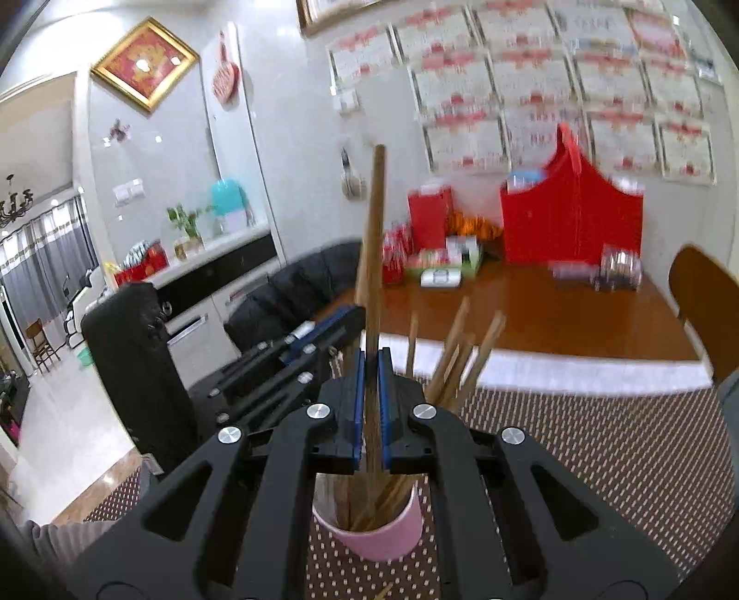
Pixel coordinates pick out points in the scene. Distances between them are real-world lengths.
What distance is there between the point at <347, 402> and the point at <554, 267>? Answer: About 725 mm, straight-line.
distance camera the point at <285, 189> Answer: Close to 1248 mm.
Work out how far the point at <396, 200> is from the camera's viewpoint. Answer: The point at <396, 200> sits about 1012 mm away.
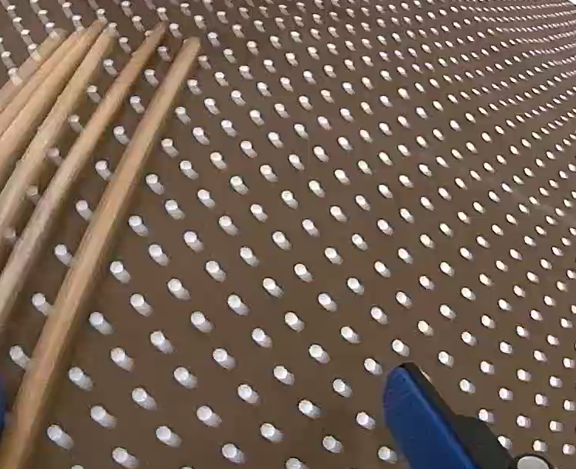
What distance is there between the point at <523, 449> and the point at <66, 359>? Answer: About 146 mm, straight-line.
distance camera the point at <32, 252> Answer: Close to 121 mm.
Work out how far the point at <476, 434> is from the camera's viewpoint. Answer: The point at <476, 434> sits about 86 mm away.
